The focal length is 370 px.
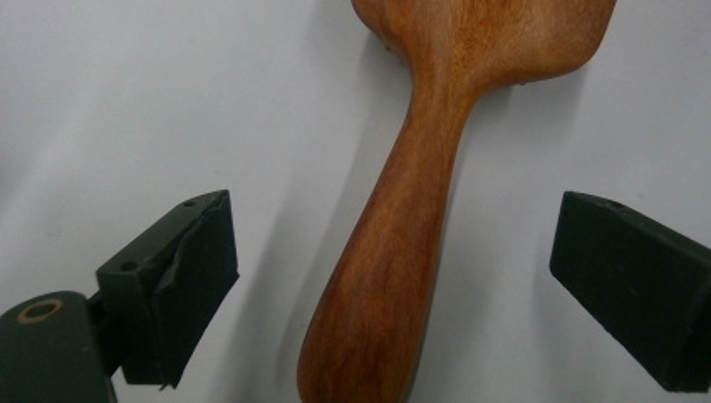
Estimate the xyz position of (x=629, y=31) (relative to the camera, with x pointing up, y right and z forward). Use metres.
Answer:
(0.070, 0.112, 0.148)

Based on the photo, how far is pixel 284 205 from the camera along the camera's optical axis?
0.126 metres

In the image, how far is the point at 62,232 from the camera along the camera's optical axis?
0.405 ft

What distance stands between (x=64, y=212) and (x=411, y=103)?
124 millimetres

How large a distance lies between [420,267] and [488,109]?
73 millimetres

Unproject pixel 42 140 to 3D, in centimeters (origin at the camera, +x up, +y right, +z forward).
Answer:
(2.3, -11.6, 13.4)

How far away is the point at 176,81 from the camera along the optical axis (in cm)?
14.1

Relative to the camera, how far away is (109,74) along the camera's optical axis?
0.143 m

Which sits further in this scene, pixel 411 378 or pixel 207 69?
pixel 207 69

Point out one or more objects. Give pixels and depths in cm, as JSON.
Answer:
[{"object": "handle", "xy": [403, 252], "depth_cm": 9.8}]

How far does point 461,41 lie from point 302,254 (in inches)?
3.23

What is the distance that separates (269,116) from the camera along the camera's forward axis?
13.6 centimetres

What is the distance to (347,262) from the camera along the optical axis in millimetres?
101

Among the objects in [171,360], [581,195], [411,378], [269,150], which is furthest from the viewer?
[269,150]

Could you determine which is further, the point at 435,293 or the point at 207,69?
the point at 207,69

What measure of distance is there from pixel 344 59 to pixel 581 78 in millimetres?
93

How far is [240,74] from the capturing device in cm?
14.2

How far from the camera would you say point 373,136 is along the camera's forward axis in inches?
5.26
